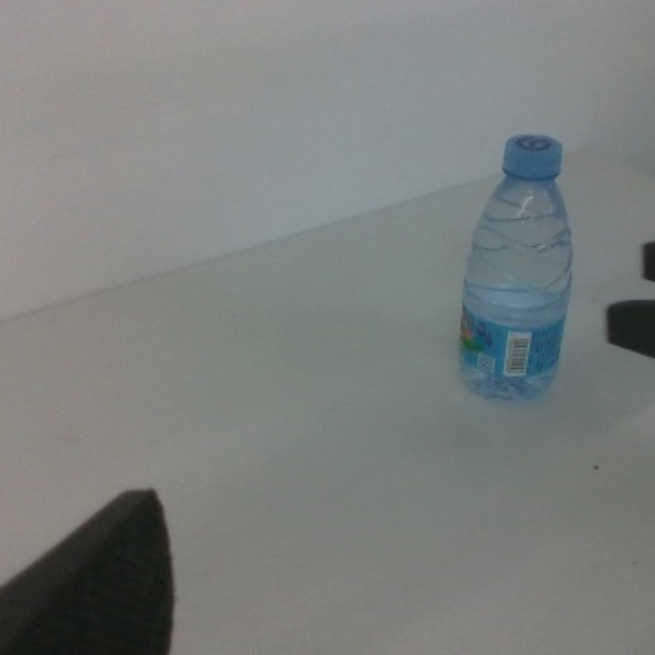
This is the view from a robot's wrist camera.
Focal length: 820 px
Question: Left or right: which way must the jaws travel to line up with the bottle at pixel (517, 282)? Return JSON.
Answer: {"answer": "right"}

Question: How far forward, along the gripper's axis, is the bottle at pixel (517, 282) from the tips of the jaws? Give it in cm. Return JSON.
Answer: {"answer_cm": 35.7}

